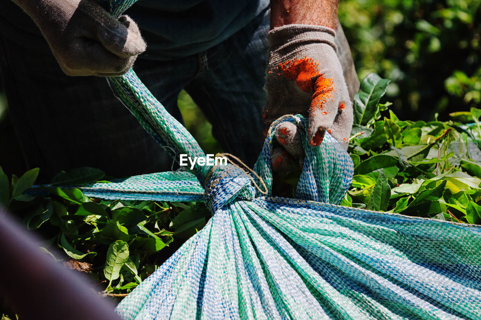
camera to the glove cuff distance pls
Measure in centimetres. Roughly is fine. About 84 cm.
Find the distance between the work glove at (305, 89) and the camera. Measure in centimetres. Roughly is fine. About 83 cm.
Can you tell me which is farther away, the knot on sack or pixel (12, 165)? Pixel (12, 165).
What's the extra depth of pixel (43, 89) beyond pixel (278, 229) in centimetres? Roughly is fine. About 25 cm.
